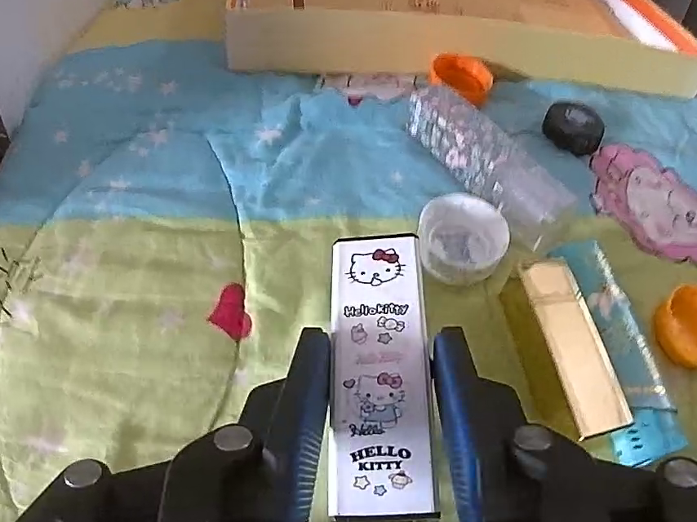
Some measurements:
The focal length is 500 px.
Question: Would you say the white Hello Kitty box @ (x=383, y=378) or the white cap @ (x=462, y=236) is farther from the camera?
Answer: white cap

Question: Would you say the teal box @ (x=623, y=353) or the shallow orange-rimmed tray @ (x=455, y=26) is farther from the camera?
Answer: shallow orange-rimmed tray

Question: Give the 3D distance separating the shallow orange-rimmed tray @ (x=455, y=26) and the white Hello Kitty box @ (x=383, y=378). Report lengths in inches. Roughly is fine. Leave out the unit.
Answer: 7

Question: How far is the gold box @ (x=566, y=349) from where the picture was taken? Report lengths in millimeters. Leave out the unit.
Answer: 132

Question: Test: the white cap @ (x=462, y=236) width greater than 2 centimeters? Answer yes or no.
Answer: yes

